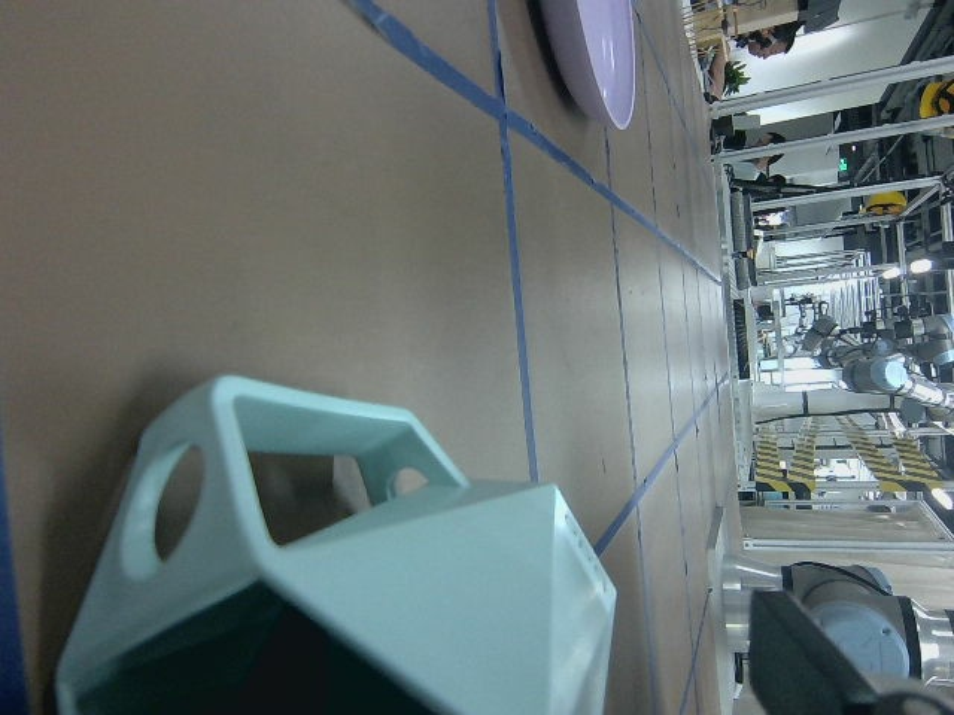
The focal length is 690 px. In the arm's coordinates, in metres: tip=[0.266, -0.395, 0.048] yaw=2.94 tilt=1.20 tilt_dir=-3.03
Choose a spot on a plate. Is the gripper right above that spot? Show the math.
Plate: at (577, 45)
Spot straight below the gripper: (534, 608)
Offset right in the picture ≈ 0.173 m
Offset up in the picture ≈ 0.260 m
Picture right, in the arm's axes = (cos(yaw), sin(yaw)) = (cos(2.94), sin(2.94)) = (-0.980, 0.200)
Picture up, in the arm's axes = (-sin(yaw), cos(yaw)) = (-0.200, -0.980)
Move = offset right · picture right + offset up · picture up = 0.173 · (-0.980, 0.200) + 0.260 · (-0.200, -0.980) = (-0.222, -0.220) m
Goal = tip + move = (0.266, -0.395) + (-0.222, -0.220) = (0.044, -0.615) m
Length of the move = √((-0.222)² + (-0.220)²) = 0.313 m
Lined up (within 0.02 m)? 0.313 ≥ 0.02, so no
